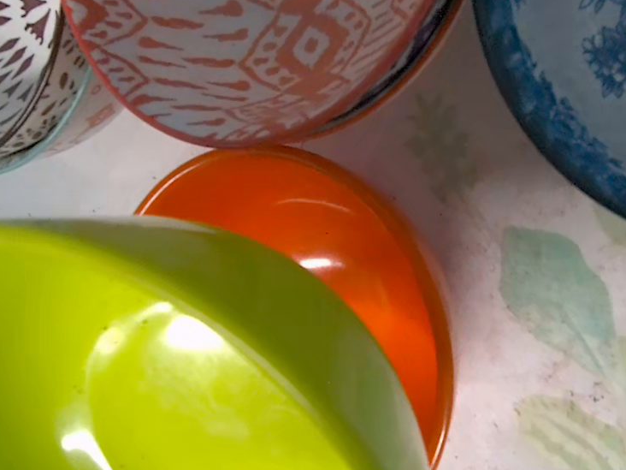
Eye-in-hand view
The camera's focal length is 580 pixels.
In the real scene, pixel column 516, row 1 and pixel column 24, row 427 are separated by 0.133 m, point to point.
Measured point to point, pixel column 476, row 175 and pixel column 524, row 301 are 0.043 m apart.
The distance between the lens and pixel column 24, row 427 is 0.132 m.
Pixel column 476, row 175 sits 0.190 m from the camera.
